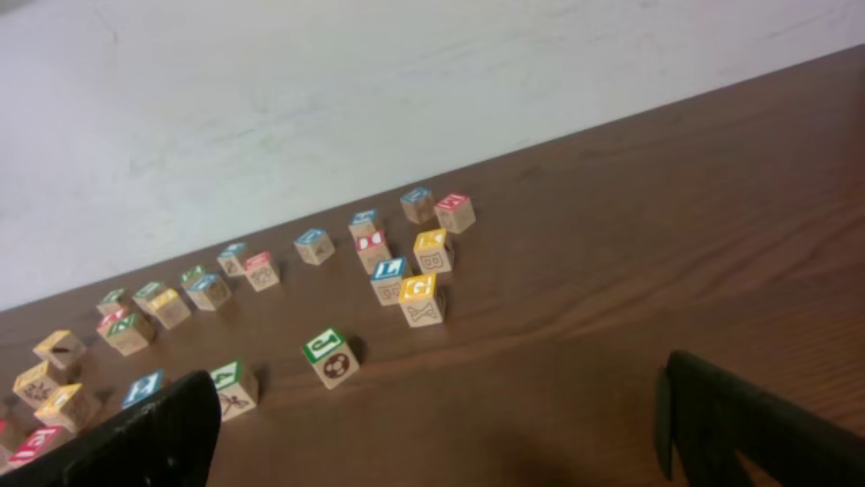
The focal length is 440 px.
**Hey, is the block at <329, 353> within 10 centimeters of your fingertips right now?**
No

